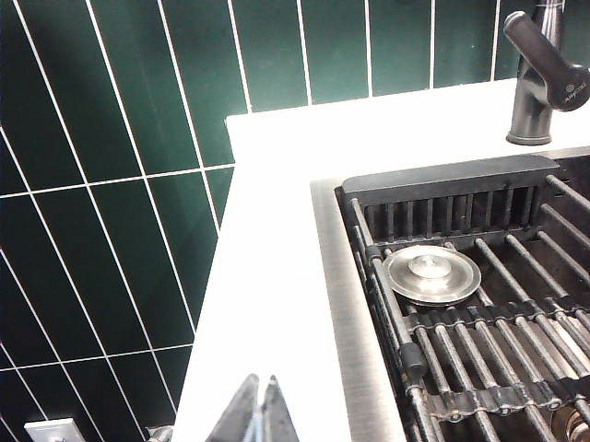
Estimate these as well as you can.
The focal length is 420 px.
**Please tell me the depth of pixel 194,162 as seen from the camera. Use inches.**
about 22.0 in

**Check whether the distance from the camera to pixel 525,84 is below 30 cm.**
no

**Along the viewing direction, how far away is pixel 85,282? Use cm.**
about 63.1 cm

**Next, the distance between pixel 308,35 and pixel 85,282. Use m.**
about 0.475 m

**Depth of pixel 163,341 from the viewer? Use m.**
about 0.691 m

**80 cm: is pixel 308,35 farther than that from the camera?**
no

